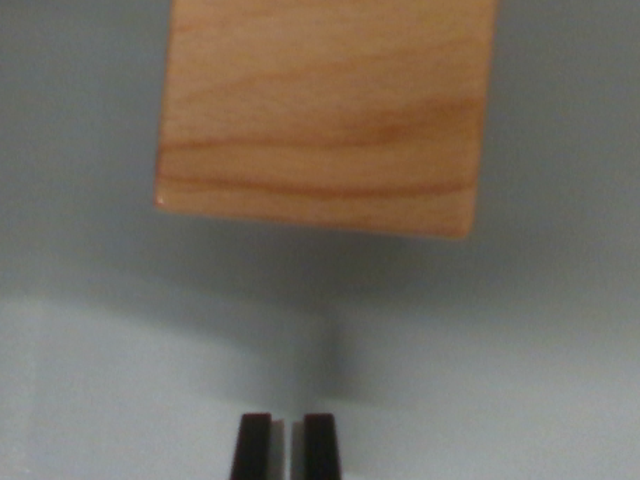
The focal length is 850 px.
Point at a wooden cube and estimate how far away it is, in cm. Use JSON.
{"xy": [332, 24], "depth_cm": 11.5}
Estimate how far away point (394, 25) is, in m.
0.115
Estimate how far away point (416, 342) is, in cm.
16.0
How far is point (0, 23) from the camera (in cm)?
15.7
